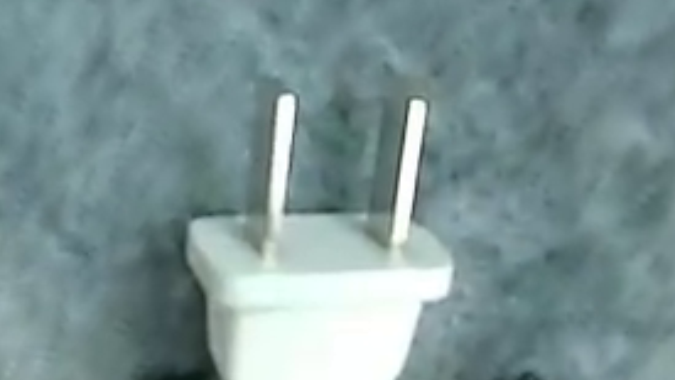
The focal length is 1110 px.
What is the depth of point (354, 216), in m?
0.130
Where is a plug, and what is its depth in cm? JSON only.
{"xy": [315, 297], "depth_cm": 11.8}
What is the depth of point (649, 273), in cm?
13.6
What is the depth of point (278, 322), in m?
0.118
